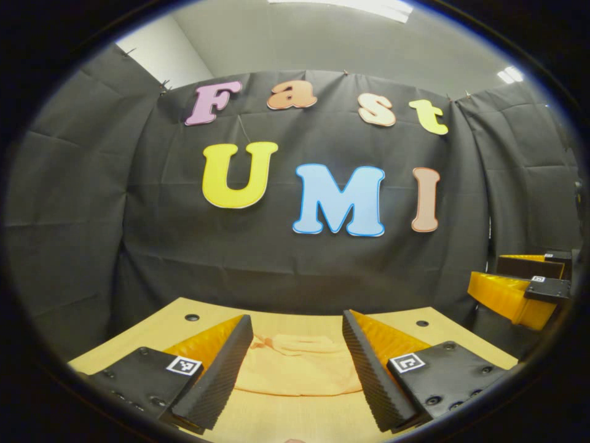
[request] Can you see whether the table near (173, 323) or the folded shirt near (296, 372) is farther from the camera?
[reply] The table is further.
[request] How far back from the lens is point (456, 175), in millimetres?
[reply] I'd say 758 mm.
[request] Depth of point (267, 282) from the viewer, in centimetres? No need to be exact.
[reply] About 80 cm from the camera.
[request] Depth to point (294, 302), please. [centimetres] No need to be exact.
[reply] I'd estimate 79 cm.
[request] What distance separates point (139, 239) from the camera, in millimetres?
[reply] Somewhere near 826 mm.
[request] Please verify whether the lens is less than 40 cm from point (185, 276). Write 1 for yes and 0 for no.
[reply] 0
